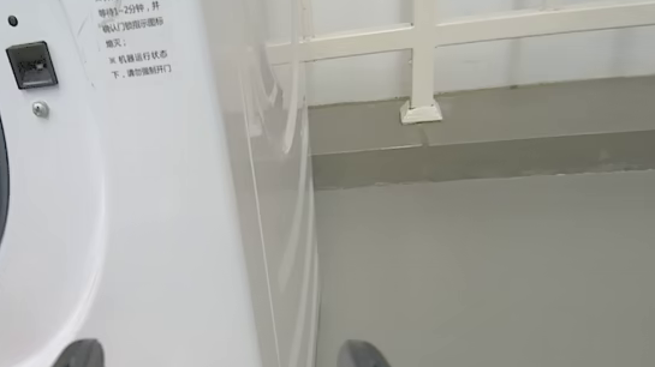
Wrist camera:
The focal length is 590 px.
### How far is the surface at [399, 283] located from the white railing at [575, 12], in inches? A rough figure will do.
25 in

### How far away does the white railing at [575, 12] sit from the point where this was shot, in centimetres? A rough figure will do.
124 cm

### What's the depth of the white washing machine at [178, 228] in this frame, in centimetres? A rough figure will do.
32 cm

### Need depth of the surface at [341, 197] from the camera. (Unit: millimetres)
1206 mm

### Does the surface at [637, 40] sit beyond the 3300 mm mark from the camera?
No

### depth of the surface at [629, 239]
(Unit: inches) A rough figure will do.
39 in

